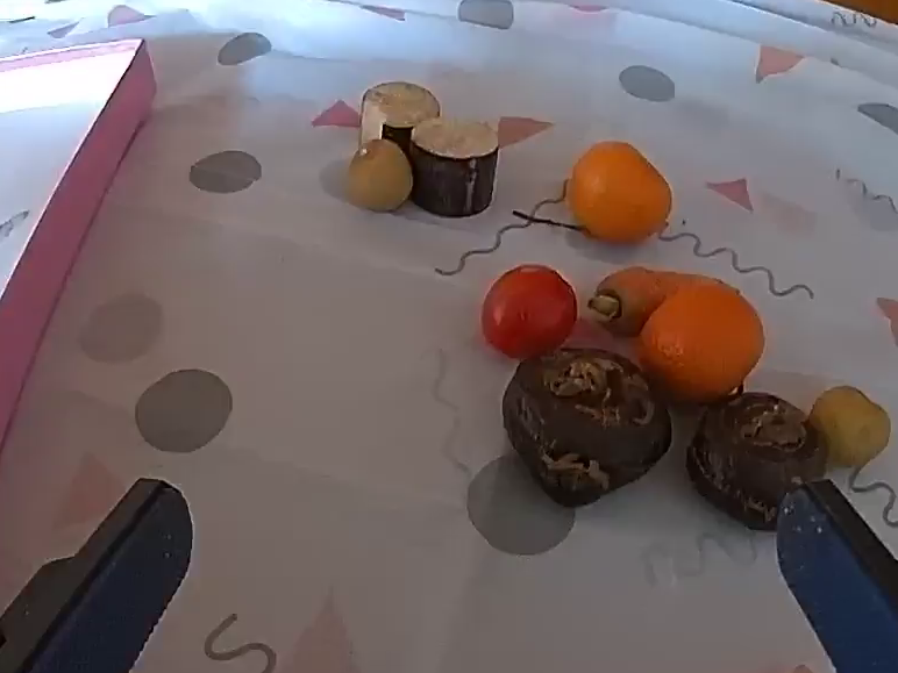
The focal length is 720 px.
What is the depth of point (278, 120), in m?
0.31
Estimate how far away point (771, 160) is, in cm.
32.4
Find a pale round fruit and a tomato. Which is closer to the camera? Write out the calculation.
Pale round fruit: pixel (378, 181), depth ≈ 26.4 cm
Tomato: pixel (527, 319), depth ≈ 21.5 cm
Compare the depths: 21.5 < 26.4
Closer to the camera: tomato
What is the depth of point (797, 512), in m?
0.10
